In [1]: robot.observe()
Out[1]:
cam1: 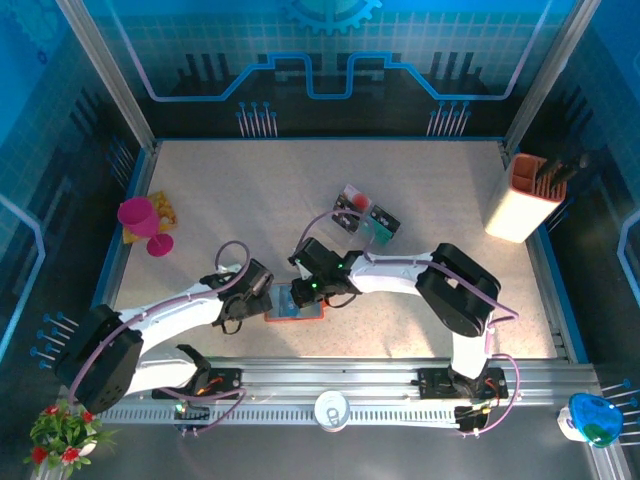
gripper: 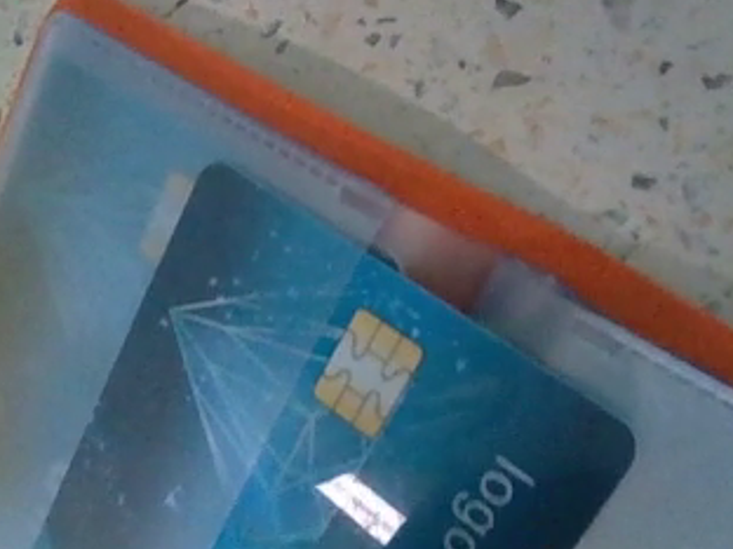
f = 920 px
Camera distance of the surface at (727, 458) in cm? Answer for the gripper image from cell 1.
That's 8.4cm.
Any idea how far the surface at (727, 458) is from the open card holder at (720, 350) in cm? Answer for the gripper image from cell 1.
Roughly 1.1cm in a straight line.
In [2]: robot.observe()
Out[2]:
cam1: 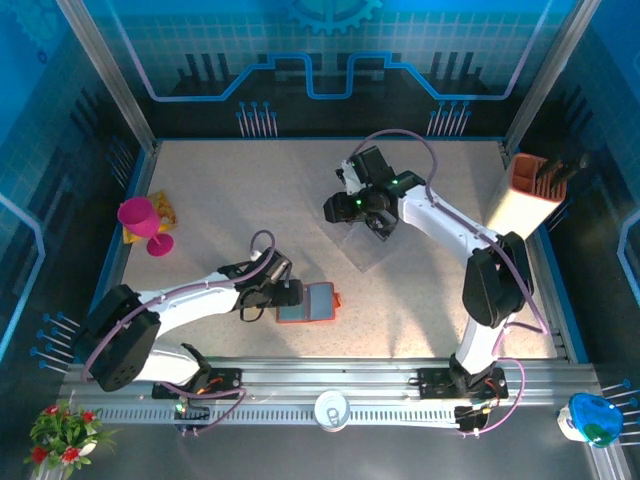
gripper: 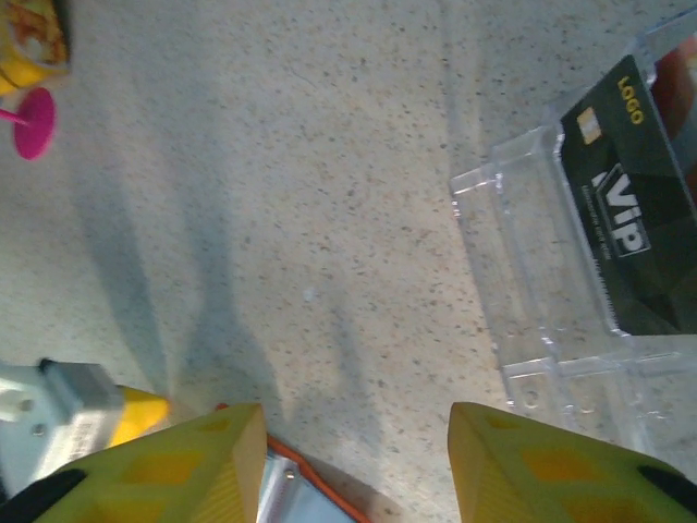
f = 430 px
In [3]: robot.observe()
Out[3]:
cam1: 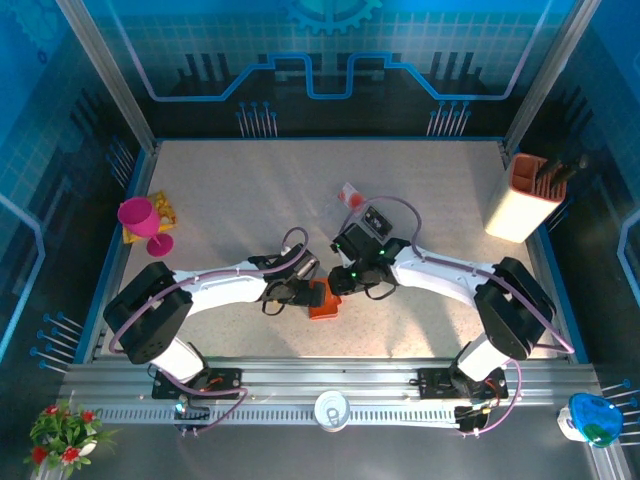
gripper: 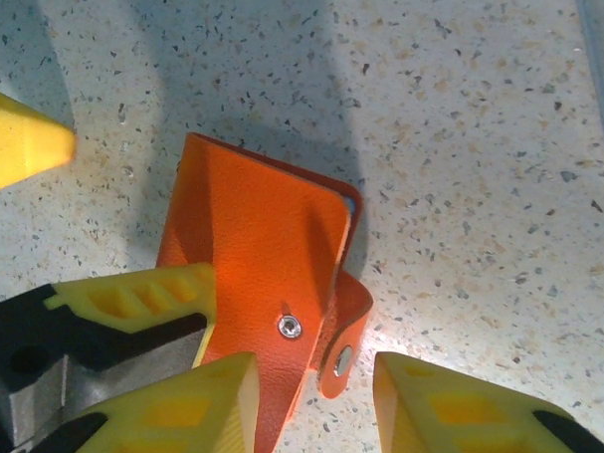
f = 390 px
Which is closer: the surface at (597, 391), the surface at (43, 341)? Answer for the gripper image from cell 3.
I'd say the surface at (43, 341).
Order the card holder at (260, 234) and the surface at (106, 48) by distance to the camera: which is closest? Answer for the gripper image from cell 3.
The card holder at (260, 234) is the nearer one.
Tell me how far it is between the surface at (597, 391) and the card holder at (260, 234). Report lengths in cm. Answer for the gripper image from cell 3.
They're about 11.9cm apart.
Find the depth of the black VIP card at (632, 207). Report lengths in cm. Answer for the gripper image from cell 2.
Its depth is about 14.0cm.
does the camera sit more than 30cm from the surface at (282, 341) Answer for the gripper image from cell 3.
no
